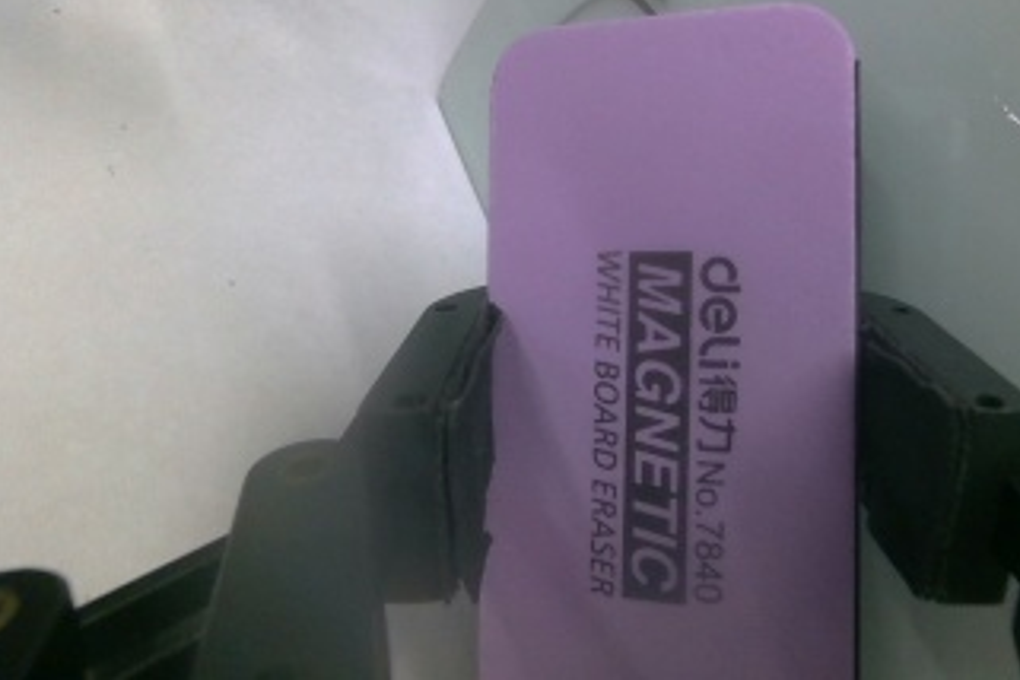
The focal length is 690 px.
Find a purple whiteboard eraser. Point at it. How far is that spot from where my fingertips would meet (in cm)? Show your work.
Where the fingertips would meet: at (657, 338), depth ≈ 11.2 cm
Purple whiteboard eraser: at (672, 500), depth ≈ 7.8 cm
Ahead = object depth - fingertip depth = 7.8 - 11.2 = -3.4 cm
Right of the fingertips ≈ -0.1 cm
Down from the fingertips ≈ 1.6 cm
Straight-line distance = √(ahead² + right² + down²) = √((-3.4)² + (-0.1)² + 1.6²) = 3.8 cm
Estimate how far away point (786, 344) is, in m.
0.08
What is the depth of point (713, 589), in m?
0.08
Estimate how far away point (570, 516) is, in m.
0.08
